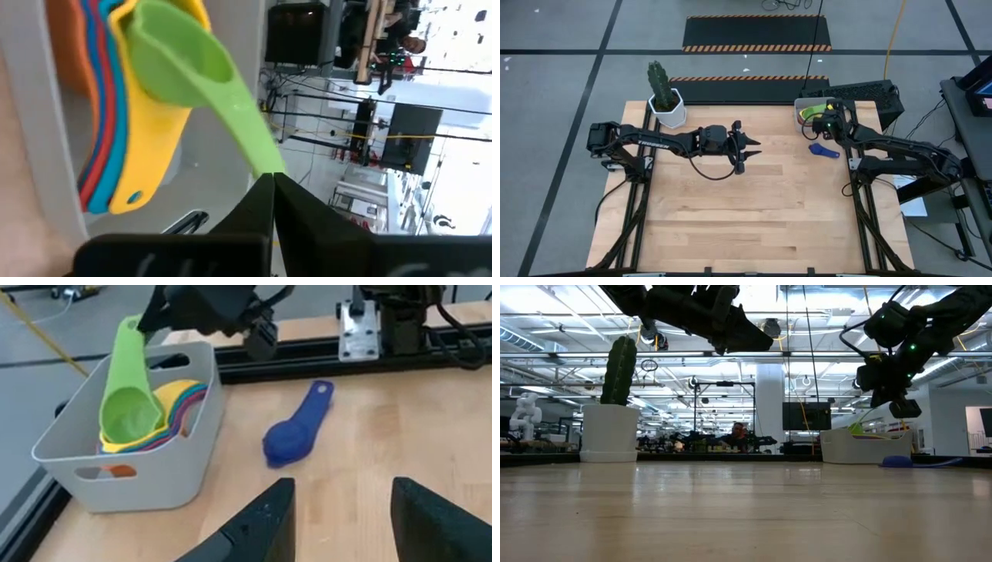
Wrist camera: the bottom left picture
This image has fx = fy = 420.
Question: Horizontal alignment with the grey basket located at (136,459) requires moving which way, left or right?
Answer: left

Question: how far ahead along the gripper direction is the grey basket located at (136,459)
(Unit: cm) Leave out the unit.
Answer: 22.2

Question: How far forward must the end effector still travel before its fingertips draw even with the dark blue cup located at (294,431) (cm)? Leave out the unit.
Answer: 30.7

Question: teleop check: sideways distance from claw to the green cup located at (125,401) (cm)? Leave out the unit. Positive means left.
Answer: 18.2

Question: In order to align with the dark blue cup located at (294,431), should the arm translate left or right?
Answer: left

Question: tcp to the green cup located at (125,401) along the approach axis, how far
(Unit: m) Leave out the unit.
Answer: 0.282

